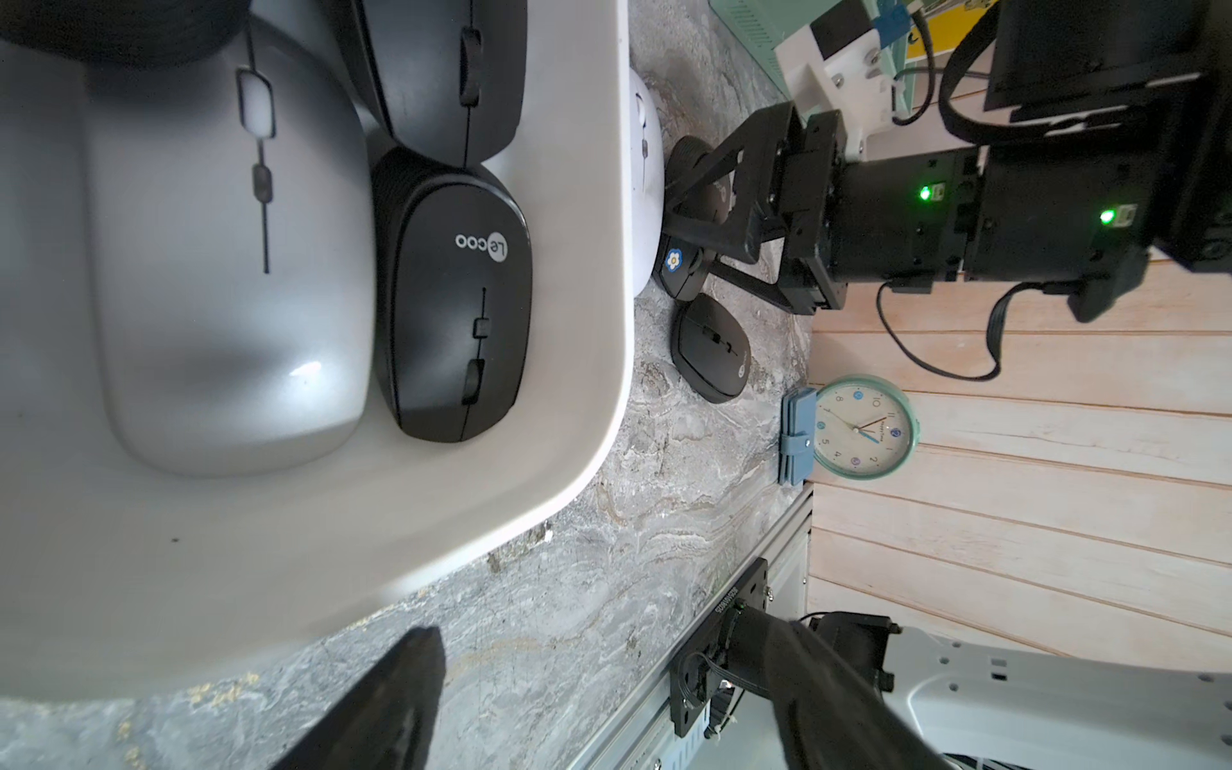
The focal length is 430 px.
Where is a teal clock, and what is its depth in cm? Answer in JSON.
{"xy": [866, 439], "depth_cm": 53.6}
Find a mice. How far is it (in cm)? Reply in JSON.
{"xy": [434, 57], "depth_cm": 11.4}
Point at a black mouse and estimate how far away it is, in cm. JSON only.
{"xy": [708, 335], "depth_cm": 30.1}
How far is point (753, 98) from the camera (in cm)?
36.4
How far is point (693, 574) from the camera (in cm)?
36.7
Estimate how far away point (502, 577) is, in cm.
20.7
